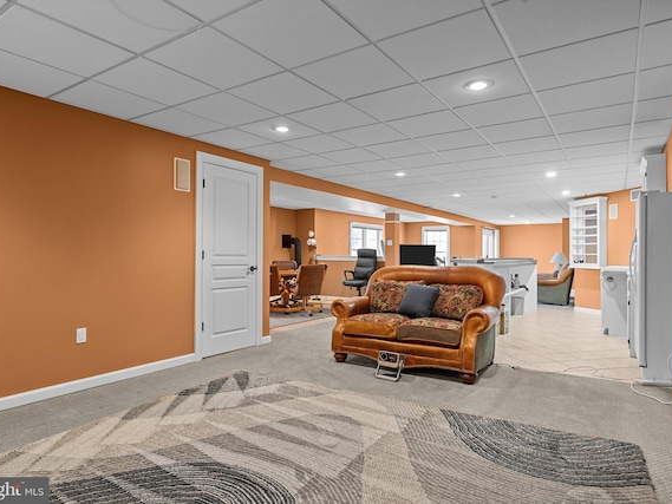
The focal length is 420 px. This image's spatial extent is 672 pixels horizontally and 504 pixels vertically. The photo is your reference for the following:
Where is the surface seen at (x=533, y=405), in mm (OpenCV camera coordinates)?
(1490, 1159, 3168)

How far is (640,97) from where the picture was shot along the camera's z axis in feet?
10.5

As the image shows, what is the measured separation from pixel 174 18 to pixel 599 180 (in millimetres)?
6683

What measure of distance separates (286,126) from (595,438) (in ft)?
11.4

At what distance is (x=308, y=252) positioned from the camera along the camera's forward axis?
11643mm

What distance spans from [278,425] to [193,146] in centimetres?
311

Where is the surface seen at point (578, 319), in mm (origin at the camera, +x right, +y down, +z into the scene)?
(4318, 1199, 7465)

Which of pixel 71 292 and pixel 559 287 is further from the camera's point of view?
pixel 559 287

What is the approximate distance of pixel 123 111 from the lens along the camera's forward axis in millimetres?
3708

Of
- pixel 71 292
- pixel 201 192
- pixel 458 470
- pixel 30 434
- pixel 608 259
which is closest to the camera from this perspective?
pixel 458 470

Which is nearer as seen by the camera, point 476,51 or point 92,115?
point 476,51

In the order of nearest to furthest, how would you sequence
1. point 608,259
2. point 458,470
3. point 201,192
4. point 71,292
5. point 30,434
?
point 458,470 < point 30,434 < point 71,292 < point 201,192 < point 608,259

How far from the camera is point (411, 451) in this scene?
241 cm

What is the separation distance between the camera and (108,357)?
3.81 metres

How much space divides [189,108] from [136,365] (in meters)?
2.41

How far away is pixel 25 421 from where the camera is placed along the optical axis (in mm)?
2919

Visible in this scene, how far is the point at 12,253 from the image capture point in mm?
3232

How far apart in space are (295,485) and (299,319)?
5.35 metres

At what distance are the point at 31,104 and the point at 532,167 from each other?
5.58 metres

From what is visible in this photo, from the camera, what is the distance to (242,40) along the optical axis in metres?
2.46

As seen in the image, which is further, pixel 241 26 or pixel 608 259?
pixel 608 259

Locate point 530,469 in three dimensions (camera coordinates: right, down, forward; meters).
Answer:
(1.02, 1.13, 2.19)

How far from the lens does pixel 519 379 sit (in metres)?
3.84
